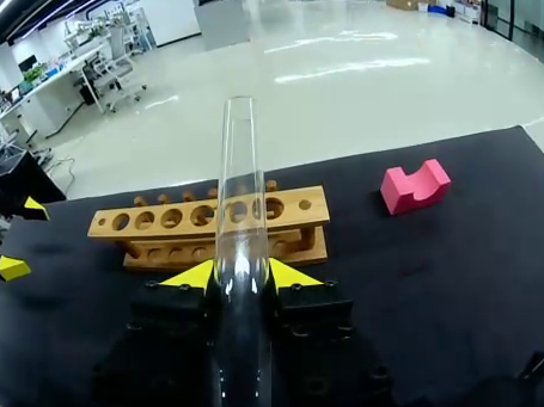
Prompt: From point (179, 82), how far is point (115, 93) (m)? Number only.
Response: 0.95

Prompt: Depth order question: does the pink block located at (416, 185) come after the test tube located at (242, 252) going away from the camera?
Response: yep

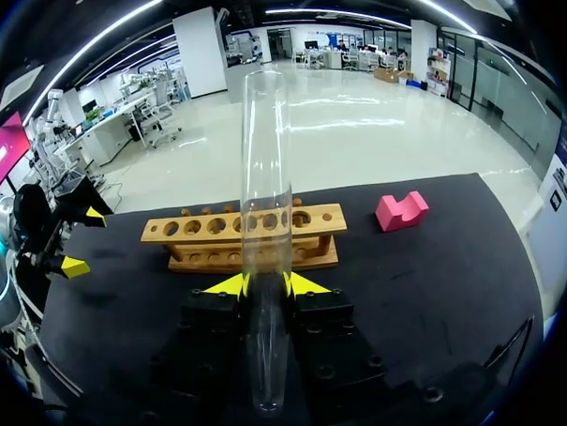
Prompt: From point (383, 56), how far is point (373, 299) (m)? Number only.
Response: 6.93

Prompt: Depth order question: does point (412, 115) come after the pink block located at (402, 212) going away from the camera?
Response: yep

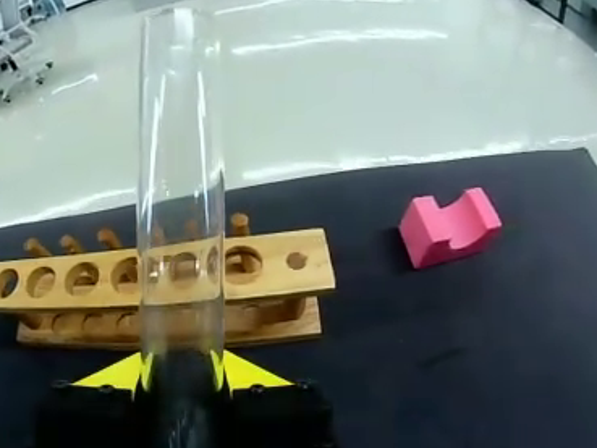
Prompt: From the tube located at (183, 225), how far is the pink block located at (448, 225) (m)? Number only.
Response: 0.22

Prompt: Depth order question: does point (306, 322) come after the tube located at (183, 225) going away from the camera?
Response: yep

